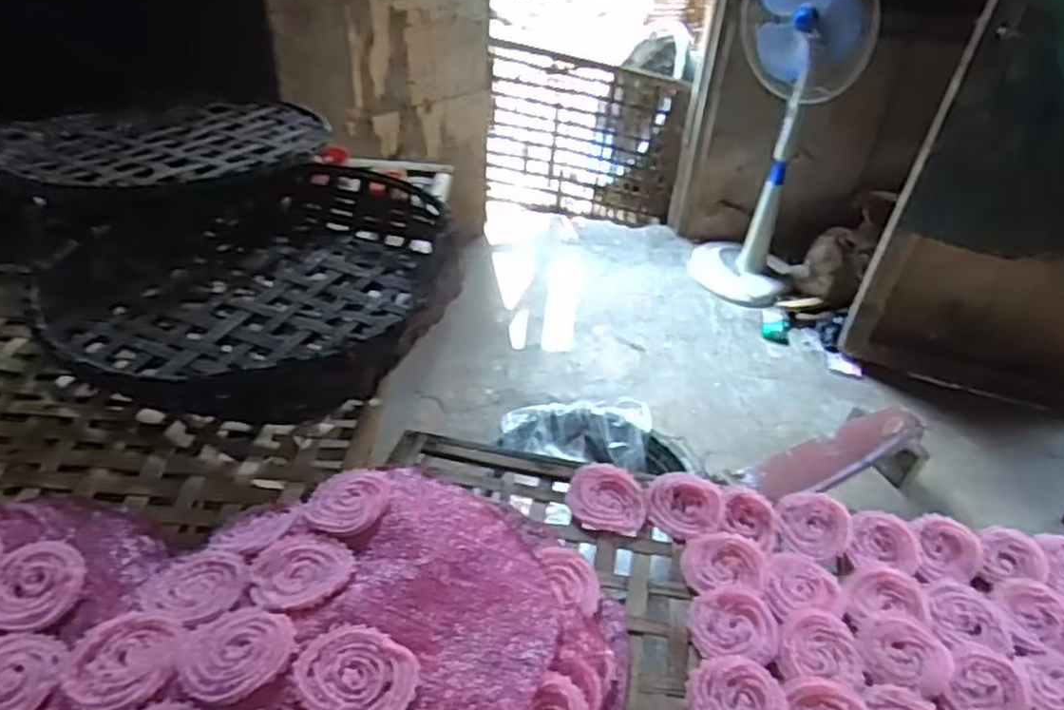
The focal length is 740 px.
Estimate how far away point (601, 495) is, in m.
0.702
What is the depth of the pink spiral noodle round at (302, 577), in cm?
58.8
